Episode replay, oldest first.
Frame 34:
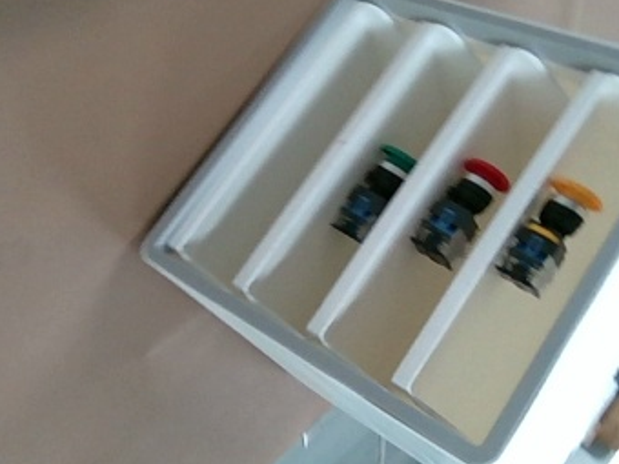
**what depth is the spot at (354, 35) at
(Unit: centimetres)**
57.4

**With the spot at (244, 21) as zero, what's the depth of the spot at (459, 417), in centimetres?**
-9.8

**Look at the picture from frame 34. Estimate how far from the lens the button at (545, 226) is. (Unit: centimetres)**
47.6

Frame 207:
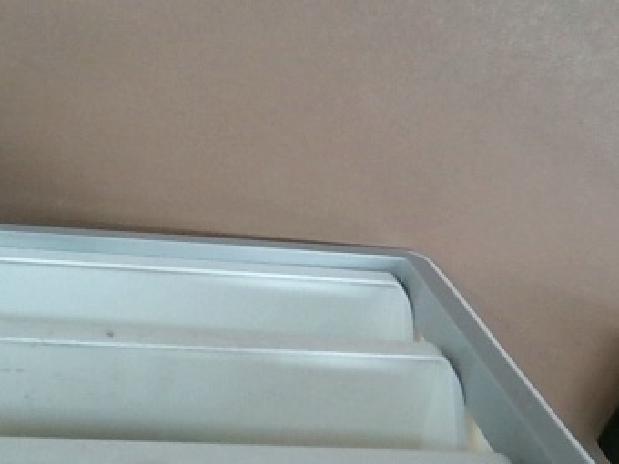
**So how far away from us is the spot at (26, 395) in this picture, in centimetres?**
24.4

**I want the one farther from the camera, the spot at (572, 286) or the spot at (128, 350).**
spot at (572, 286)

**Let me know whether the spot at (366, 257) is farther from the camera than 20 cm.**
yes

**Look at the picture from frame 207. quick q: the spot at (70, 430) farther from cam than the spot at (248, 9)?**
no

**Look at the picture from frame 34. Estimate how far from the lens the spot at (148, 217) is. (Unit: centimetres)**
52.6

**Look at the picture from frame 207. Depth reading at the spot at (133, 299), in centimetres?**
30.3

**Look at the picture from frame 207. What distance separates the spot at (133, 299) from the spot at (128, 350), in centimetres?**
6.7

